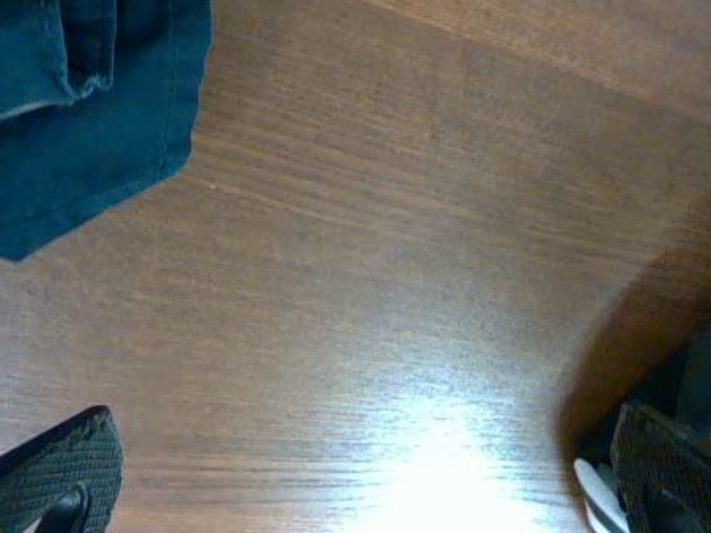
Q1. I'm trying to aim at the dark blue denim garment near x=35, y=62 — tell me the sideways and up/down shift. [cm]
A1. left: 7.7 cm; up: 6.0 cm

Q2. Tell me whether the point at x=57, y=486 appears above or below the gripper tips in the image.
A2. below

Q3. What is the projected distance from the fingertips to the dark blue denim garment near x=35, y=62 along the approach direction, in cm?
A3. about 5.4 cm

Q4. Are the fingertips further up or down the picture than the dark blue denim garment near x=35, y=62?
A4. down

